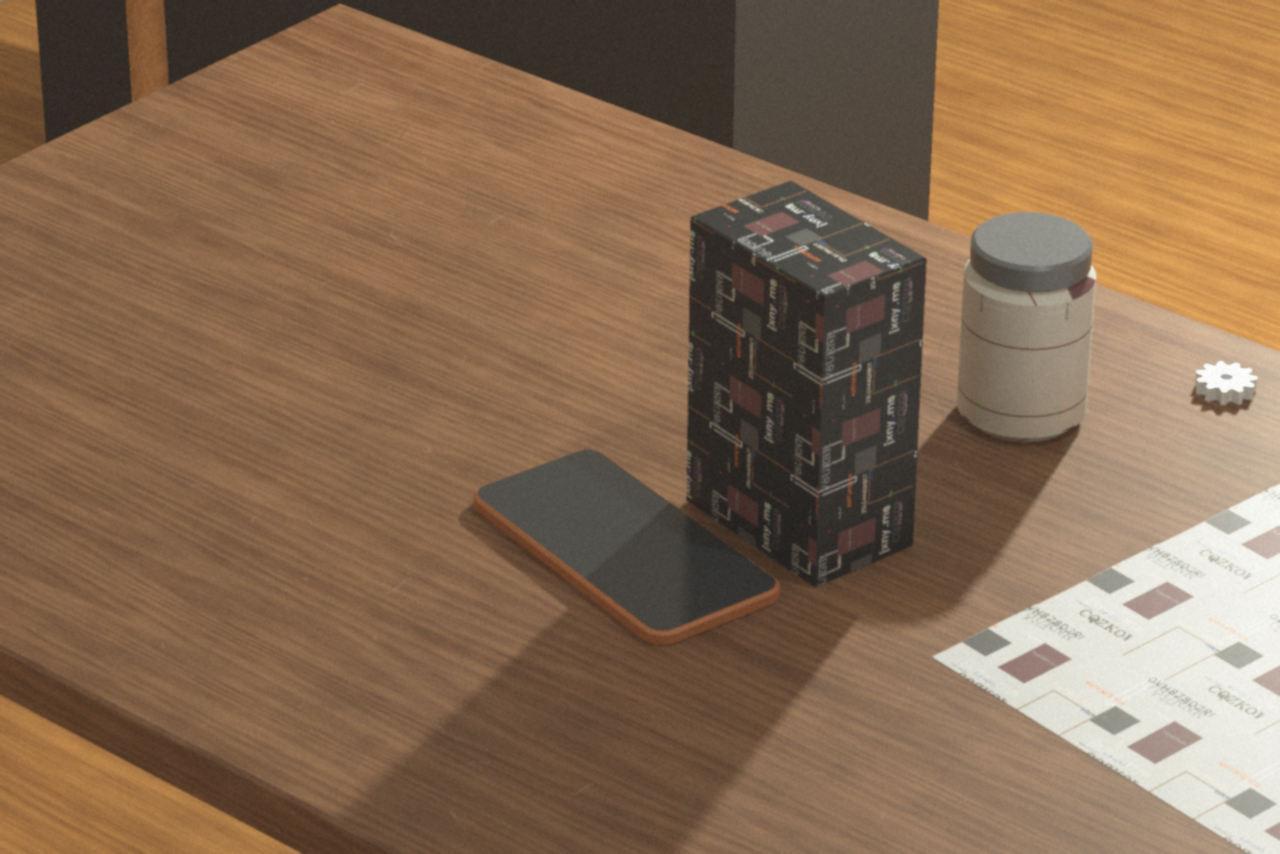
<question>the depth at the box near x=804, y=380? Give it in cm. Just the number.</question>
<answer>190</answer>
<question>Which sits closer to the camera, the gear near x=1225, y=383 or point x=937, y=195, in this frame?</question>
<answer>gear near x=1225, y=383</answer>
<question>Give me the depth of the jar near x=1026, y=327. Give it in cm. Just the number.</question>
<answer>203</answer>
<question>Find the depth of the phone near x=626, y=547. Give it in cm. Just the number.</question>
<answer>197</answer>
